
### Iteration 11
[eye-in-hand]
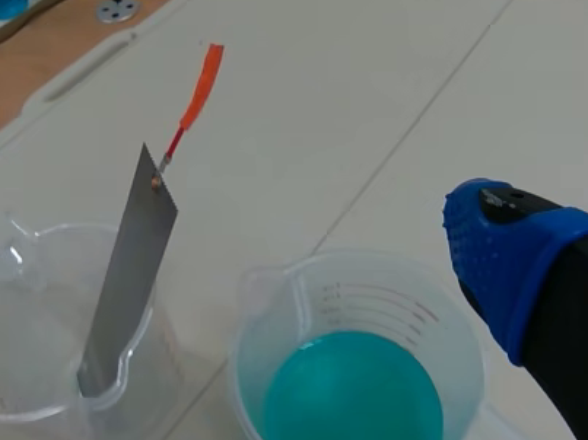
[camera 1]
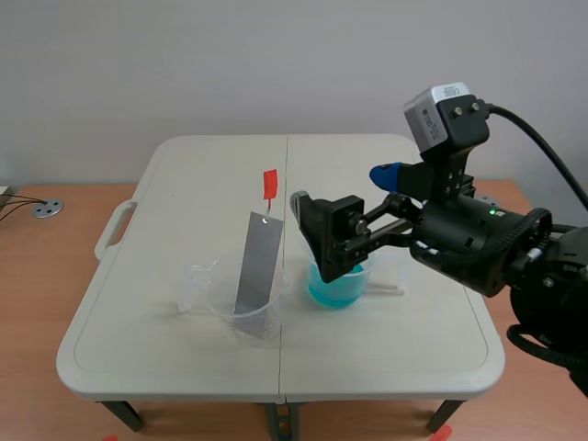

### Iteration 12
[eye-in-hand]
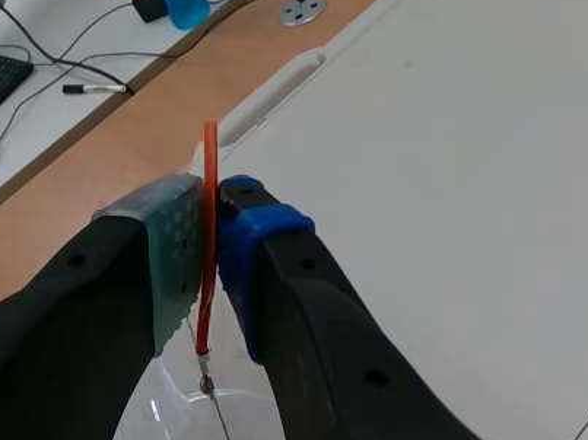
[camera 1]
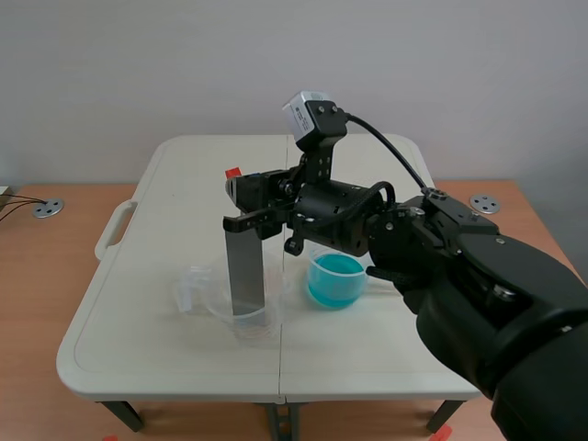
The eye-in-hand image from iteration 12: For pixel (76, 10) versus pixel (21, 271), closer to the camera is pixel (21, 271).
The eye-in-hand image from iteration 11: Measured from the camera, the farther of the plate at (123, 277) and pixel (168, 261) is pixel (168, 261).
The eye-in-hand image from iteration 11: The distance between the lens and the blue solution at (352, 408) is 0.28 m.
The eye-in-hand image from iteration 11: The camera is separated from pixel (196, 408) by 0.30 m.
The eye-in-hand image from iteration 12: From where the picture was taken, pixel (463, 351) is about 0.26 m away.
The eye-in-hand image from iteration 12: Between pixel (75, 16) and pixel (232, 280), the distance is 1.13 m.
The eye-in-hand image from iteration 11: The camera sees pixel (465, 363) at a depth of 0.23 m.
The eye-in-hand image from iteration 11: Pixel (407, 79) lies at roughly 0.43 m from the camera.
